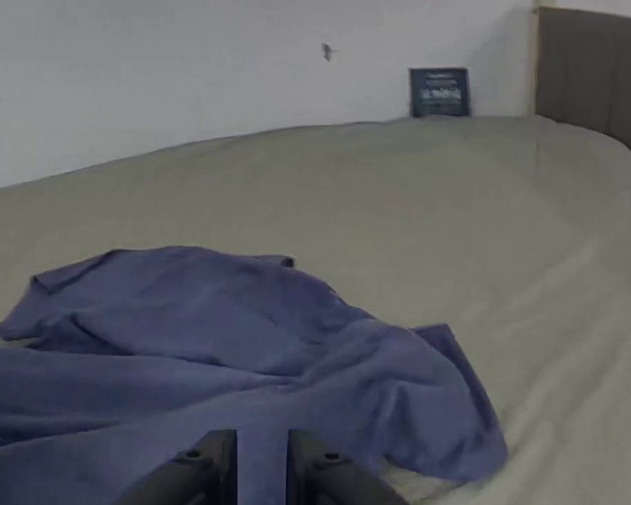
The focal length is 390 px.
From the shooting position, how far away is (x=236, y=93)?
955 mm

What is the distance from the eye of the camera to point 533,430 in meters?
0.26

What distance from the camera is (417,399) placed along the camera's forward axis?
0.26 metres

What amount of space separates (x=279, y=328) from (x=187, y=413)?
0.12m

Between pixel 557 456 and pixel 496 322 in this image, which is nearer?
pixel 557 456

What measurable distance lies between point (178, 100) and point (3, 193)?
1.831 feet

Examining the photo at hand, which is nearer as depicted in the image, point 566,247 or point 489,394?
point 489,394

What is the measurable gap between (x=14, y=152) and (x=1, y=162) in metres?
0.07

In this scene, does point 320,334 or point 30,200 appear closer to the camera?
point 320,334

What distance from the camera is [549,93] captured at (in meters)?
0.87

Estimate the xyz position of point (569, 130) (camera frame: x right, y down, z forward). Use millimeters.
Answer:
(582, -274, 758)

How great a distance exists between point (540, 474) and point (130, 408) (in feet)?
1.04

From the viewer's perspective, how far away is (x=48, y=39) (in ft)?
2.58

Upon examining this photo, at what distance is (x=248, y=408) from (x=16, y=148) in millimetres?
1156

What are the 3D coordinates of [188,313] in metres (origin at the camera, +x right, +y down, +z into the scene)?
(-0.123, 0.060, 0.366)

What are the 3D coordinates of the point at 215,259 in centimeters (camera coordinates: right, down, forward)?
(-11.4, 0.8, 43.8)

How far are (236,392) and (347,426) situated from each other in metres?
0.09

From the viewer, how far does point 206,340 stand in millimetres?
335

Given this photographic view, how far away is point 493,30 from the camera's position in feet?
3.04

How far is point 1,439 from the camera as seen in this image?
0.23m

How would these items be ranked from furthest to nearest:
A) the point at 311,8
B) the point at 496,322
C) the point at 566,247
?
the point at 311,8 > the point at 566,247 > the point at 496,322

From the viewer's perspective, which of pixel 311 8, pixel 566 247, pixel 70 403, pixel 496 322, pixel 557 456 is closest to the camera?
pixel 557 456

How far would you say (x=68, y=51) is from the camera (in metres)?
0.82
